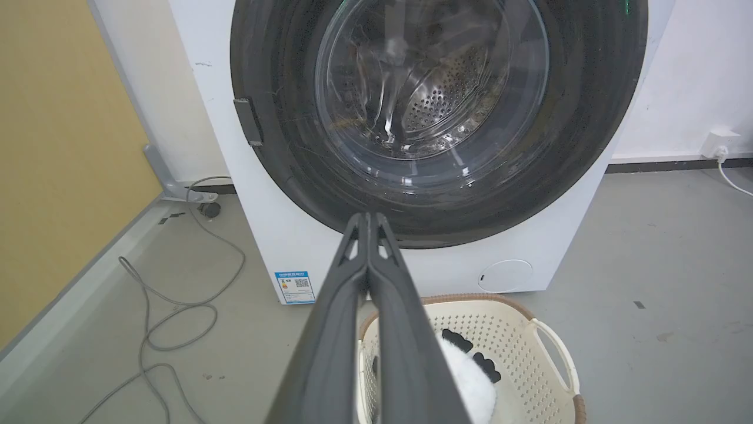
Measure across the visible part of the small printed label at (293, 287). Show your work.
Physical size ≈ 6.8 cm
Endpoints: (281, 288), (311, 286)
Size in the image = √((311 - 281)² + (288 - 286)²) = 30 px
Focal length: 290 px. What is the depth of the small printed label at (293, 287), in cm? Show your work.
Depth = focal length · physical size / size in the image = 290 · 6.8 / 30 = 65.7 cm
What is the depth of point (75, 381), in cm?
57.8
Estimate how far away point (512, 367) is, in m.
0.519
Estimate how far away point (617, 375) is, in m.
0.527
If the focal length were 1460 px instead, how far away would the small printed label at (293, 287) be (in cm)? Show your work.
Depth = focal length · physical size / size in the image = 1460 · 6.8 / 30 = 330.9 cm
